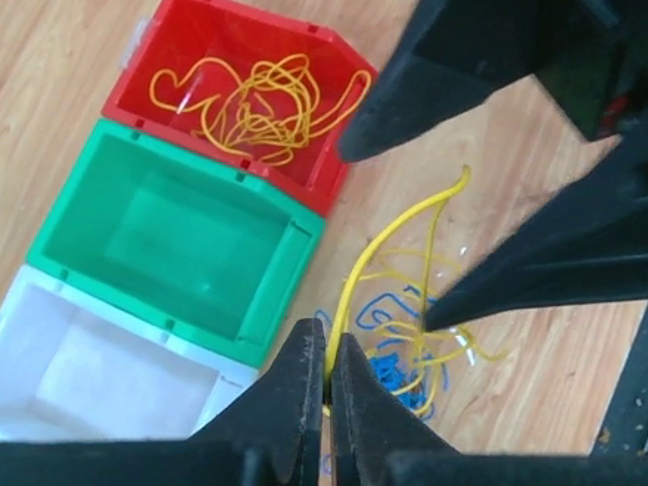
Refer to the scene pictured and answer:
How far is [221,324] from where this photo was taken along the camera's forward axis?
1.642ft

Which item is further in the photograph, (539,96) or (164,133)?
(539,96)

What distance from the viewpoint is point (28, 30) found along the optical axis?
1.976ft

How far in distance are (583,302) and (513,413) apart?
0.290m

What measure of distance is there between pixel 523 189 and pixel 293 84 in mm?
200

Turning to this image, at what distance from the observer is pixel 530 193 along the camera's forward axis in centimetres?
49.1

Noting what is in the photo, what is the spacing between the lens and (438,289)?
0.486 metres

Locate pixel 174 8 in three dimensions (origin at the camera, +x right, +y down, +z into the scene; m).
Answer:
(-0.115, -0.181, 0.495)

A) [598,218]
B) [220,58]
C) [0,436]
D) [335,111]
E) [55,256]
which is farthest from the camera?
[220,58]

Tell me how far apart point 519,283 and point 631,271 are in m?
0.037

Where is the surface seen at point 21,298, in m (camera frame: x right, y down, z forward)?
(-0.215, 0.039, 0.452)

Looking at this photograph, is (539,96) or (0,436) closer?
(0,436)

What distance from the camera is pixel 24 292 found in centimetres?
45.2

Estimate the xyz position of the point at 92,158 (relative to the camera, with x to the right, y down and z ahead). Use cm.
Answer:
(-17.0, -6.2, 47.0)

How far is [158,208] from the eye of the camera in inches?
21.07

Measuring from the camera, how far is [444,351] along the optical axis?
473 mm

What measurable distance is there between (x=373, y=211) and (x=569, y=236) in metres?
0.351

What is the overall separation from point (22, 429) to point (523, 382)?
0.366 m

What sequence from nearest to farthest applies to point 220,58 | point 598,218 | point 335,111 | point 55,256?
point 598,218 → point 55,256 → point 335,111 → point 220,58

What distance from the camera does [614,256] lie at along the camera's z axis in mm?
178

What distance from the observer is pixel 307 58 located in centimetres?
49.4

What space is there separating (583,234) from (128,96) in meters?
0.403

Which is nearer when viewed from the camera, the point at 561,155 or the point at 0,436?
the point at 0,436
